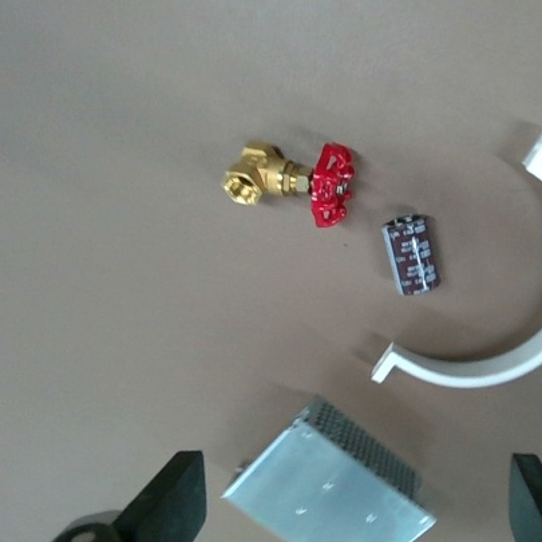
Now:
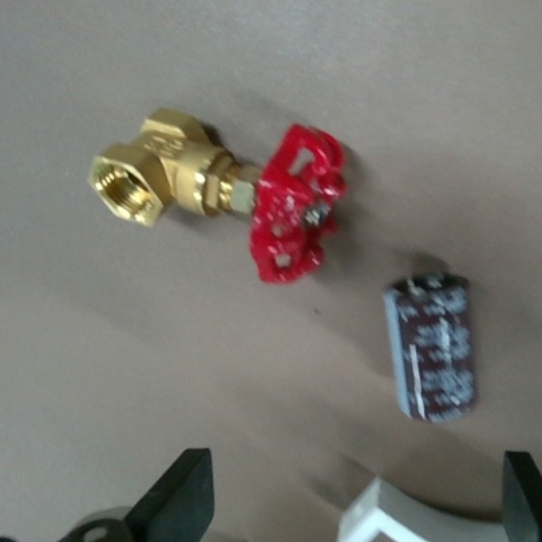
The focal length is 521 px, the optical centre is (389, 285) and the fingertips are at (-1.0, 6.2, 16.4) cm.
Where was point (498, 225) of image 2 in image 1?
[441, 183]
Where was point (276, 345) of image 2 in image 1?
[324, 268]
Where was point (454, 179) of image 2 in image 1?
[414, 161]
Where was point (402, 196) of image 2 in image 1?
[386, 174]
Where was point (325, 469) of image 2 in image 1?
[360, 341]
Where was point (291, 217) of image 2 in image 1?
[329, 191]
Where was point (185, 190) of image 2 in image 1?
[272, 184]
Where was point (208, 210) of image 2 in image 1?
[284, 193]
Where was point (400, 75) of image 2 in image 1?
[377, 108]
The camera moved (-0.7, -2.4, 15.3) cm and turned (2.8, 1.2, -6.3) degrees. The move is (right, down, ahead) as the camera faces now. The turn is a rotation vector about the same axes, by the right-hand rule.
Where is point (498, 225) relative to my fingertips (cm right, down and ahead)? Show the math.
Match in image 1: (441, 183)
Lens distortion: small
Without the rotation = (441, 183) rotated by (-2.8, -1.2, 6.3) degrees = (439, 215)
Disparity in x = 439 - 498 = -59 px
Pixels from centre = 439 - 389 = 50 px
Depth = (focal length * move right - pixels from centre * move ahead) / disparity = (521 * (-0.7) - 50 * 15.3) / (-59) = (-364.7 - 765) / (-59) = -1129.7 / (-59) = 19.1 cm
Right of the camera = (x - centre x) * depth / focal length = (498 - 389) * 19.1 / 521 = 4.0 cm
Down from the camera = (y - centre y) * depth / focal length = (225 - 285) * 19.1 / 521 = -2.2 cm
Offset = (right, down, depth) - fingertips = (4.0, -2.2, 19.1) - (-1.0, 6.2, 16.4) = (5.0, -8.4, 2.7) cm
Would the fingertips close on that exact spot? no
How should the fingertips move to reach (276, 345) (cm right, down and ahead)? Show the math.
Match in image 1: (324, 268)
Lens distortion: small
Without the rotation = (324, 268) rotated by (-2.8, -1.2, 6.3) degrees = (314, 286)
Disparity in y = 286 - 345 = -59 px
Pixels from centre = 286 - 285 = 1 px
Depth = (focal length * move down - pixels from centre * move ahead) / disparity = (521 * (-2.4) - 1 * 15.3) / (-59) = (-1250.4 - 15.3) / (-59) = -1265.7 / (-59) = 21.5 cm
Right of the camera = (x - centre x) * depth / focal length = (276 - 389) * 21.5 / 521 = -4.7 cm
Down from the camera = (y - centre y) * depth / focal length = (345 - 285) * 21.5 / 521 = 2.5 cm
Offset = (right, down, depth) - fingertips = (-4.7, 2.5, 21.5) - (-1.0, 6.2, 16.4) = (-3.7, -3.7, 5.1) cm
Would the fingertips close on that exact spot? no
